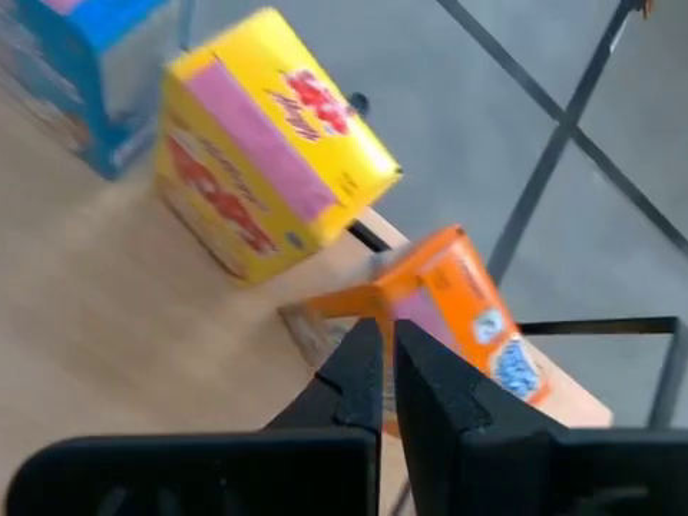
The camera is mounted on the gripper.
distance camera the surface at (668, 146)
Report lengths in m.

1.997 m

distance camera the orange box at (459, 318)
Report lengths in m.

0.153 m

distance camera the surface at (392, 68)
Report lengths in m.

1.442 m

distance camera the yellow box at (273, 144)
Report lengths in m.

0.142 m

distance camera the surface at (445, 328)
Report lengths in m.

0.151 m

